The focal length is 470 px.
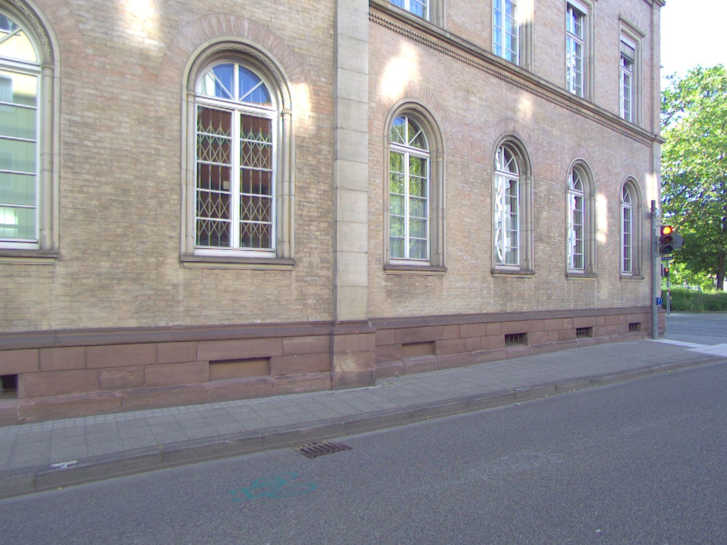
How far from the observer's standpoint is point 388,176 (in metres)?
8.86

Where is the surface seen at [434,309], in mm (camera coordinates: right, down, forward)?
(1295, 656, 8745)

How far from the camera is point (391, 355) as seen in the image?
790cm

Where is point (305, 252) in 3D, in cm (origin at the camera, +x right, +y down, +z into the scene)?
(-85, -27, 673)

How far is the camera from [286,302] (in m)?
6.58

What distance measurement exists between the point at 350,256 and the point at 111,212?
325 cm

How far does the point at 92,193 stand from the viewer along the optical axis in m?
5.33

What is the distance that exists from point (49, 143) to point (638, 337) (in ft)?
47.5

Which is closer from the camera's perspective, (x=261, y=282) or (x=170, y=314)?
(x=170, y=314)

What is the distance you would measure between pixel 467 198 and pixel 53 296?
23.5ft

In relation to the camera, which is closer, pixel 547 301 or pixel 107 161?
pixel 107 161

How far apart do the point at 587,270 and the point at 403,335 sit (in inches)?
274

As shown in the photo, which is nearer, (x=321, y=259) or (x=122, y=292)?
(x=122, y=292)

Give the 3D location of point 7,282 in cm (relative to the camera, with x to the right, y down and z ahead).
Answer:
(-386, 10, 490)

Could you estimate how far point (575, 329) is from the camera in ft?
41.0

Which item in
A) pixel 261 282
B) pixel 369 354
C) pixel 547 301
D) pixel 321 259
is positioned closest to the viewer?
pixel 261 282

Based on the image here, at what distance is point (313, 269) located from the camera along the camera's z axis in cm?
683

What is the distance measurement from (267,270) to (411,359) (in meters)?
3.11

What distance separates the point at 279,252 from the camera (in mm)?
6567

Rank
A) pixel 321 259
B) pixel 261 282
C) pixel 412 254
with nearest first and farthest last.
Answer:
pixel 261 282
pixel 321 259
pixel 412 254

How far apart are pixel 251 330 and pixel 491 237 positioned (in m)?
6.27

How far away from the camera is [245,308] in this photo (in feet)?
20.6

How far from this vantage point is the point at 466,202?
9371mm
